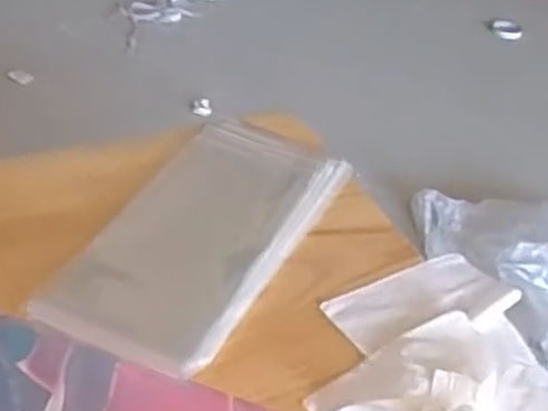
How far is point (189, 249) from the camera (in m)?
0.77
